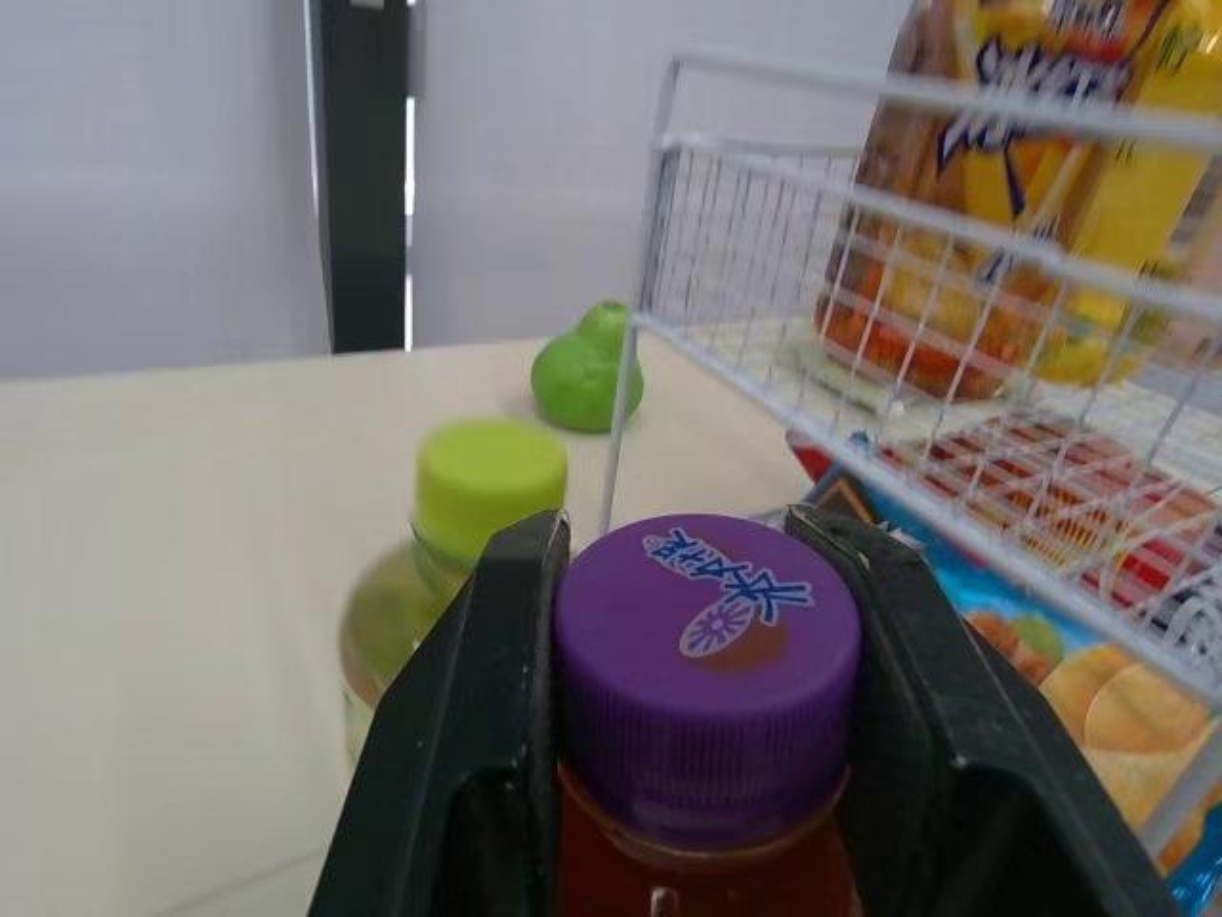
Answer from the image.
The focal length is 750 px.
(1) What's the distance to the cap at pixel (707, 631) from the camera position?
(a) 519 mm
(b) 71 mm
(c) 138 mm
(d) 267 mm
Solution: b
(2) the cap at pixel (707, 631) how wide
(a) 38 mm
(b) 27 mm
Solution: b
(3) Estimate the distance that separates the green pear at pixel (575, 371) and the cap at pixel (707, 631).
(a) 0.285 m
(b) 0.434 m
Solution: b
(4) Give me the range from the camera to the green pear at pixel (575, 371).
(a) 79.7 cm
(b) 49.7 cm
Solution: b
